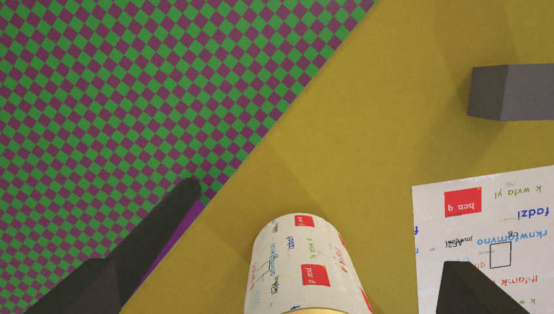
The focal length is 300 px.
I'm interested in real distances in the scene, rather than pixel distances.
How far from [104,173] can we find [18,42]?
509 mm

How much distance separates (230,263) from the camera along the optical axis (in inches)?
9.77

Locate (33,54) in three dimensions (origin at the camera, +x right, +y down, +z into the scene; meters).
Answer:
(-0.821, -0.345, 1.020)

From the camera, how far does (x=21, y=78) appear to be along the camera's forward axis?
1.039 m

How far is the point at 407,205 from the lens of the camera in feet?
0.774

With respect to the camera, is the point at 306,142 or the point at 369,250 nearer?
the point at 306,142

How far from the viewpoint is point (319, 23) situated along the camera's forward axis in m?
0.998

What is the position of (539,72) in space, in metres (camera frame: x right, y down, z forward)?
(0.156, -0.050, 0.180)

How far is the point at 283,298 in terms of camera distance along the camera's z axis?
0.473 ft

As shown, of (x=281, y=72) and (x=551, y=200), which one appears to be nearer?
(x=551, y=200)

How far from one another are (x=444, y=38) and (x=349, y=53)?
0.065m

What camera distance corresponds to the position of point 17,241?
1.187 m

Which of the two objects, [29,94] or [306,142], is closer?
[306,142]

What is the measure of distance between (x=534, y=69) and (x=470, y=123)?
0.051 m

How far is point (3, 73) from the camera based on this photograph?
3.395 ft

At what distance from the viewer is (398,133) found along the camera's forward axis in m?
0.222

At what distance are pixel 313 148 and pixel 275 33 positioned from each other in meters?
0.879
